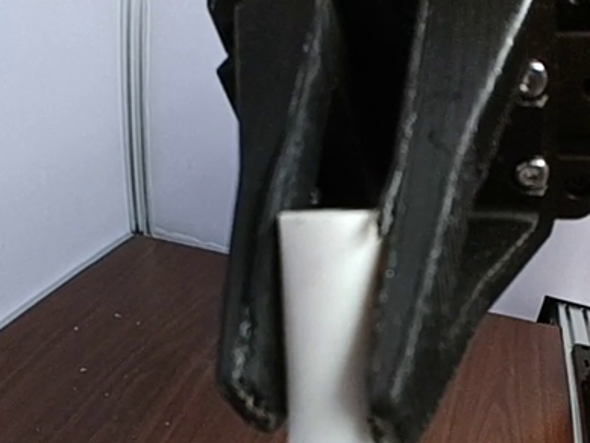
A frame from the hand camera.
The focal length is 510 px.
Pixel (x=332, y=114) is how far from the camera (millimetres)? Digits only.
90
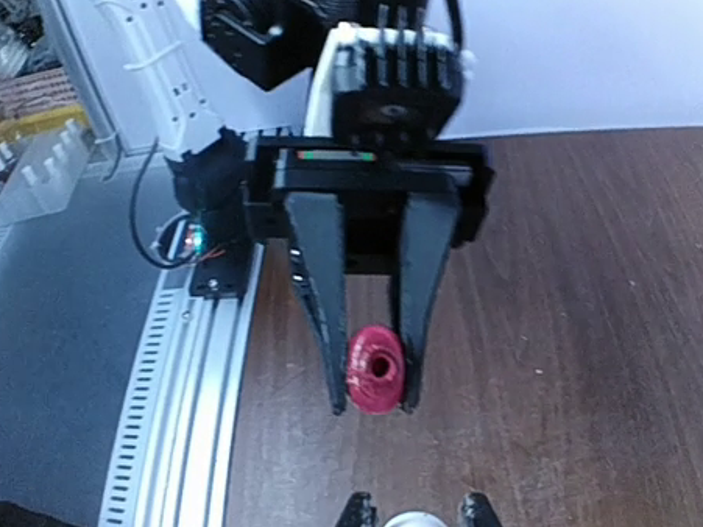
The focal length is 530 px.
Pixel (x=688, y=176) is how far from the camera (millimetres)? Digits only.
595
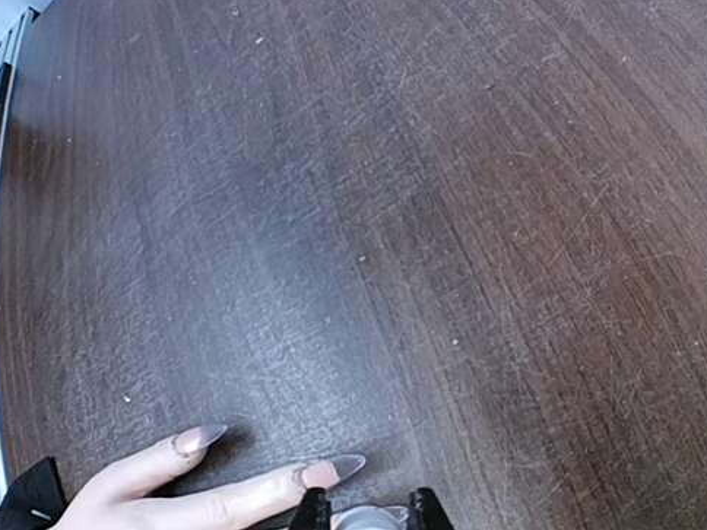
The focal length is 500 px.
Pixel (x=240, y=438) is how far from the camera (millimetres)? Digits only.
185
